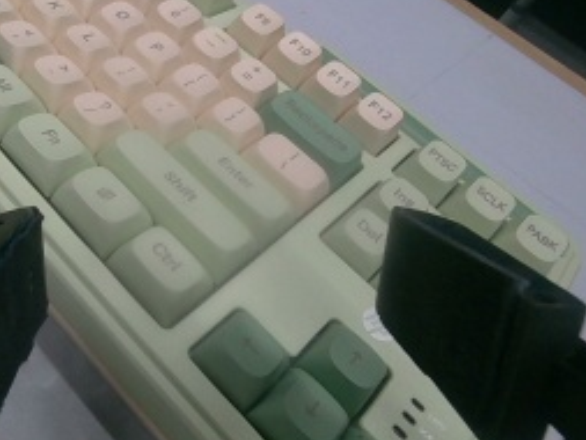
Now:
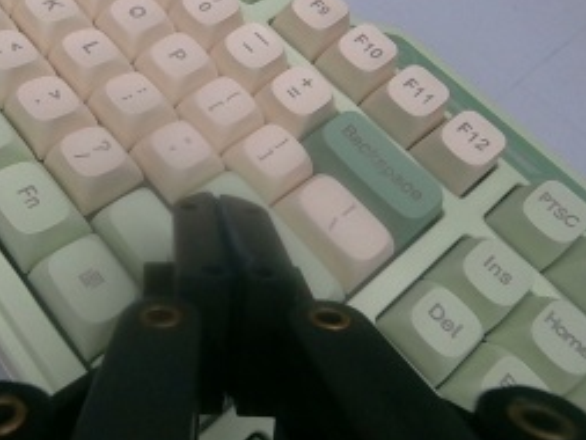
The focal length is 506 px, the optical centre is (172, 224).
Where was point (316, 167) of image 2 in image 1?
[267, 127]
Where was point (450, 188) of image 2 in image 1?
[368, 150]
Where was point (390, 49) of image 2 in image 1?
[316, 50]
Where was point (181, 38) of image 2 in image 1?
[158, 35]
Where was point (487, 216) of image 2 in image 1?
[395, 169]
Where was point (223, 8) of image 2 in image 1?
[189, 15]
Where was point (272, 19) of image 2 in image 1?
[226, 28]
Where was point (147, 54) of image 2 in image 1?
[132, 45]
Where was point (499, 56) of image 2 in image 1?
[398, 76]
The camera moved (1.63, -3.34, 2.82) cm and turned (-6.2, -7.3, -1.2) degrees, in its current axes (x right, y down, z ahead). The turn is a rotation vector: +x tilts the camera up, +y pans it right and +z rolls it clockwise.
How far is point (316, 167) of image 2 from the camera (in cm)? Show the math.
Same point in image 1: (267, 127)
Lens distortion: small
Without the rotation = (267, 127) rotated by (6.2, 7.3, 1.2) degrees = (342, 67)
Parallax in y = 67 - 167 = -100 px
Pixels from centre = 67 - 224 = -157 px
Depth = (focal length * move down - pixels from centre * move ahead) / parallax = (506 * (-3.34) - (-157) * 2.82) / (-100) = (-1690.04 - (-442.74)) / (-100) = -1247.3 / (-100) = 12.5 cm
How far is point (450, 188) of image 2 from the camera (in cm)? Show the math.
Same point in image 1: (368, 150)
Lens distortion: small
Without the rotation = (368, 150) rotated by (6.2, 7.3, 1.2) degrees = (454, 92)
Parallax in y = 92 - 188 = -96 px
Pixels from centre = 92 - 224 = -132 px
Depth = (focal length * move down - pixels from centre * move ahead) / parallax = (506 * (-3.34) - (-132) * 2.82) / (-96) = (-1690.04 - (-372.24)) / (-96) = -1317.8 / (-96) = 13.7 cm
